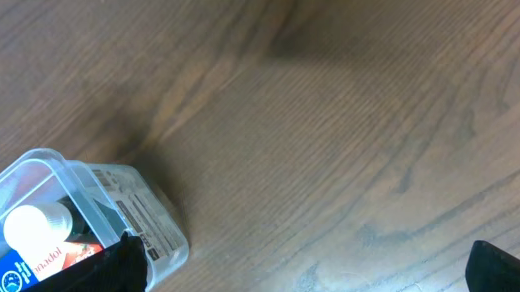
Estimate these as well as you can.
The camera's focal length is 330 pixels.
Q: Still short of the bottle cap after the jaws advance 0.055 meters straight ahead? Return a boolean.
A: true
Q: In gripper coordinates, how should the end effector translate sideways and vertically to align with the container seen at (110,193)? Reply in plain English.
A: Move 0.150 meters to the left and 0.064 meters down.
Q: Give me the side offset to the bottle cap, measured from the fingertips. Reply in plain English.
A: From here, 0.165 meters to the left.
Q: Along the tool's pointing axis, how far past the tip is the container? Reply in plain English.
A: About 0.136 meters along the axis.
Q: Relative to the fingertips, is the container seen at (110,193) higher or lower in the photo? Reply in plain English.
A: In the photo, the container seen at (110,193) appears higher than the fingertips.
